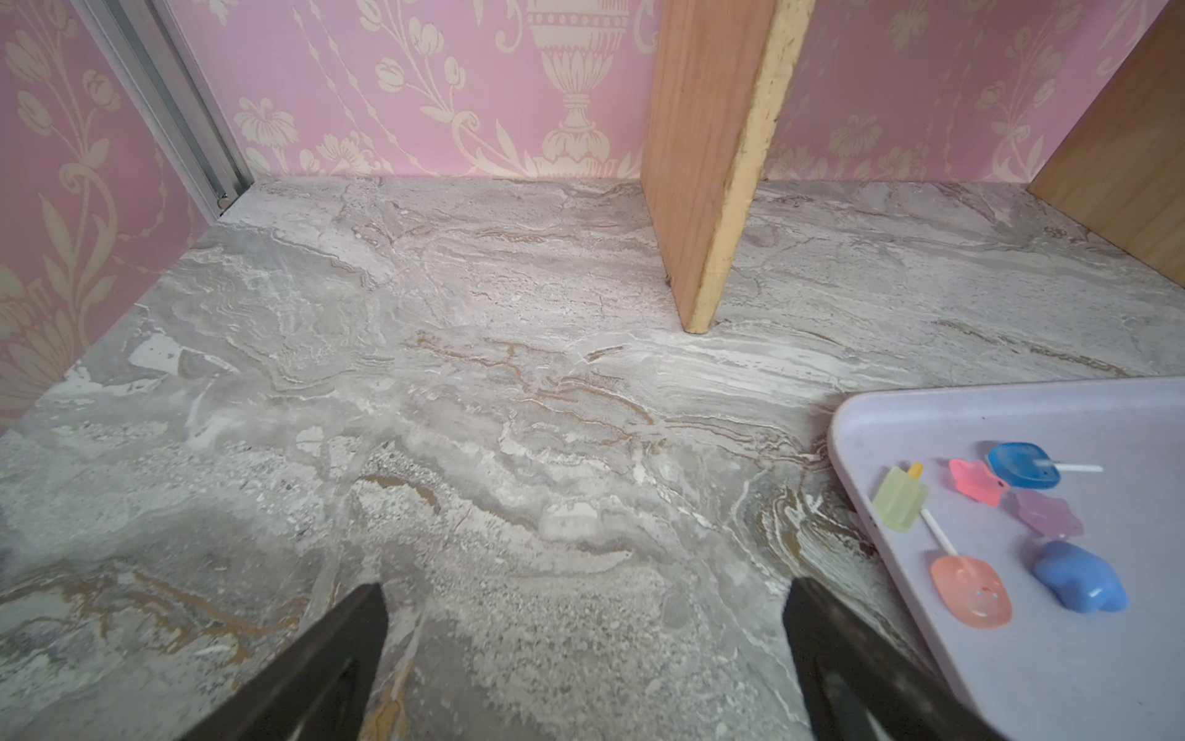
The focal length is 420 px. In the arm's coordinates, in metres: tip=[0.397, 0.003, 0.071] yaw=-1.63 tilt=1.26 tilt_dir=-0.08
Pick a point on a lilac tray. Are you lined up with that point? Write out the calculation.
Lilac tray: at (1068, 675)
Going straight down, the gripper lands at: (577, 665)
Gap right in the picture ≈ 0.165 m
Gap up in the picture ≈ -0.001 m
Picture right, in the arm's axes = (cos(yaw), sin(yaw)) = (cos(-1.63), sin(-1.63)) = (-0.059, -0.998)
Picture up, in the arm's axes = (-sin(yaw), cos(yaw)) = (0.998, -0.059)
Move = gap right × picture right + gap up × picture up = 0.165 × (-0.059, -0.998) + (-0.001) × (0.998, -0.059) = (-0.011, -0.165) m
Target = tip + move = (0.397, 0.003) + (-0.011, -0.165) = (0.386, -0.162) m
Distance to move = √((-0.011)² + (-0.165)²) = 0.165 m
Lined up (within 0.02 m)? 0.165 ≥ 0.02, so no
